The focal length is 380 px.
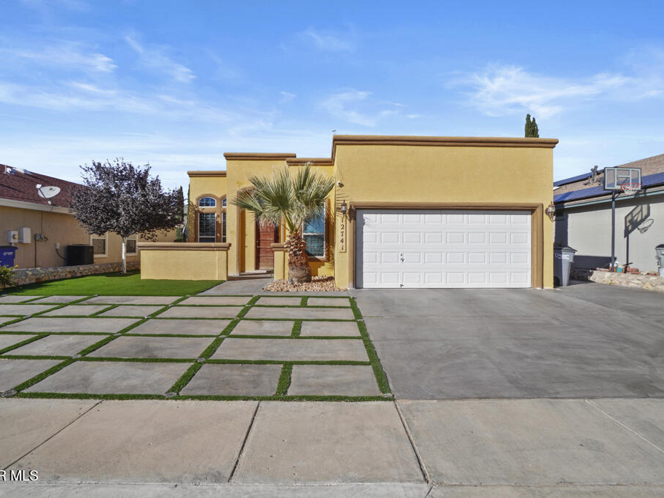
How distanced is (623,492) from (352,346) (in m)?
3.80

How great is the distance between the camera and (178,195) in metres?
17.2

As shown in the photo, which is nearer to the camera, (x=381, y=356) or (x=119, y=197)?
(x=381, y=356)

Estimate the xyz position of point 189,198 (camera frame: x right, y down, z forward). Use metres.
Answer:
(-6.71, -2.37, 17.79)

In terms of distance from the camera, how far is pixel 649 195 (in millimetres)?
13849

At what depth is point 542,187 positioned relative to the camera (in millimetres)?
11832

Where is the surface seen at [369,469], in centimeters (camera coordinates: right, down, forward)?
(29, 175, 301)

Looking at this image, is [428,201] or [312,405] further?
[428,201]

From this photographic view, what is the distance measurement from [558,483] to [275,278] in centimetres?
1044

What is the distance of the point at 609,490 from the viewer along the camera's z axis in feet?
9.21

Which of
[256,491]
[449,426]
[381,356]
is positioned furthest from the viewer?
[381,356]

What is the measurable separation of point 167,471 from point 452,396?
3.02 m

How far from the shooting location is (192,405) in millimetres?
4023

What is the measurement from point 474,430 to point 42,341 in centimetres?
657

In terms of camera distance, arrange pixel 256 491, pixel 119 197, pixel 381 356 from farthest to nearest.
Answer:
pixel 119 197, pixel 381 356, pixel 256 491

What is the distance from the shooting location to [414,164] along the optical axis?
1161 centimetres

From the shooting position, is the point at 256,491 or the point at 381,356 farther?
the point at 381,356

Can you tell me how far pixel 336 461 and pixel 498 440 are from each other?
1500 mm

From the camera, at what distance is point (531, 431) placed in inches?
142

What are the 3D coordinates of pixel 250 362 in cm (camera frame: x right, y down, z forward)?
(-115, 159, 532)

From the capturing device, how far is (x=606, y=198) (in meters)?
15.5

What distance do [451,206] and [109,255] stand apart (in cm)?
1578

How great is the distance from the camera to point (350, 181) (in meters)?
11.5
